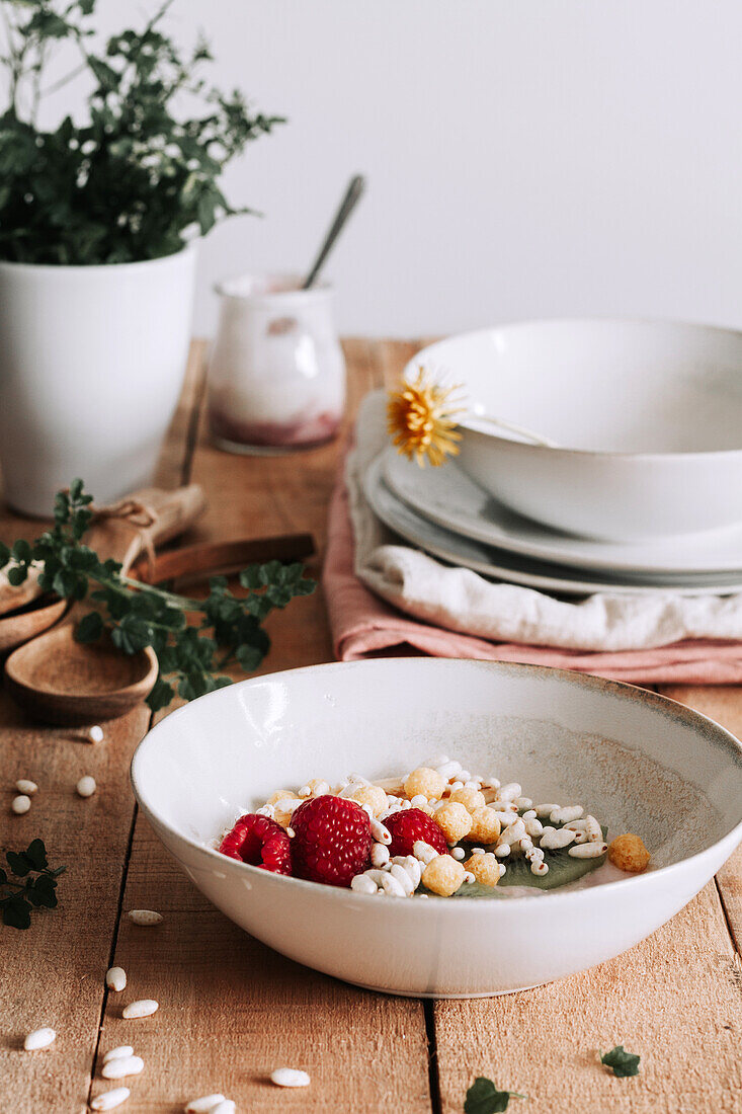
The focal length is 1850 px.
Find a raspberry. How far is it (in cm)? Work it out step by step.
Position in the image: (330, 840)
Opposite edges: (328, 884), (332, 797)
Span in pixels = √((332 - 328)² + (884 - 797)²) = 87 px
True span ≈ 2.5 cm
Distance = focal length × true span / span in pixels = 1850 × 2.5 / 87 = 53.2 cm
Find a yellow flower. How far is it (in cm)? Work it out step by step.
Position in the image: (423, 420)
Opposite edges: (418, 370), (434, 466)
Span in pixels = √((434 - 418)² + (466 - 370)²) = 97 px
True span ≈ 3.6 cm
Distance = focal length × true span / span in pixels = 1850 × 3.6 / 97 = 68.7 cm
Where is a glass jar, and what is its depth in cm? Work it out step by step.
Position in the image: (275, 367)
Opposite edges: (273, 452), (277, 275)
Span in pixels = √((277 - 273)² + (452 - 275)²) = 177 px
True span ≈ 8.2 cm
Distance = focal length × true span / span in pixels = 1850 × 8.2 / 177 = 85.7 cm
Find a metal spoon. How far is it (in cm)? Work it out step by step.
Position in the image: (336, 226)
Opposite edges: (306, 289), (362, 175)
Span in pixels = √((362 - 306)² + (289 - 175)²) = 127 px
True span ≈ 5.8 cm
Distance = focal length × true span / span in pixels = 1850 × 5.8 / 127 = 84.5 cm
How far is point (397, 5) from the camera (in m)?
1.106
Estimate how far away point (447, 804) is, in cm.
54.8
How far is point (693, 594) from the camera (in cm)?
67.1
